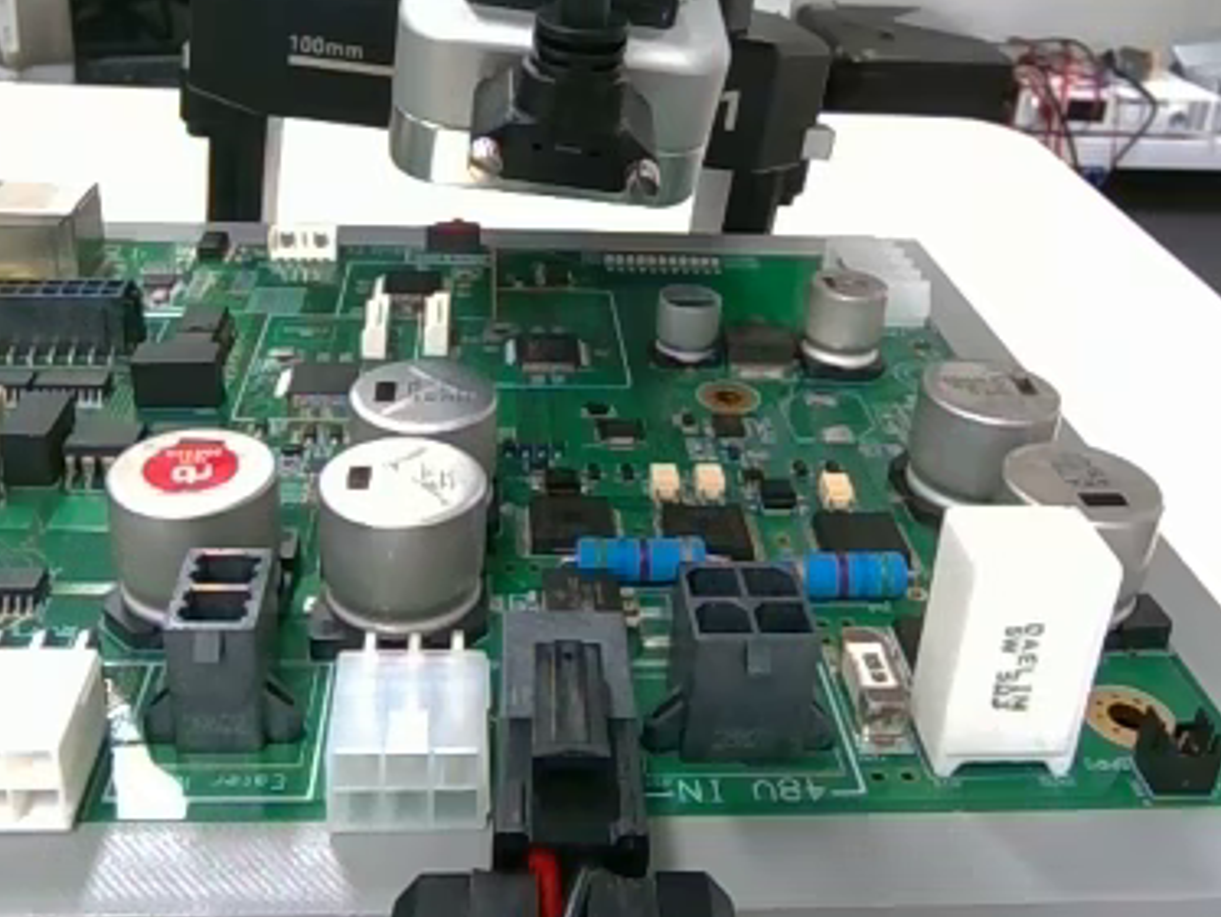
Question: If the wrist camera rolled 180 degrees about its lens axis, on which side of the black header at (749, 660) would the white header at (412, 732) appear, right or left?
(1) left
(2) right
Answer: 2

Question: Would a person facing the camera see the white header at (412, 732) to the left of the black header at (749, 660)?
(1) no
(2) yes
Answer: 1

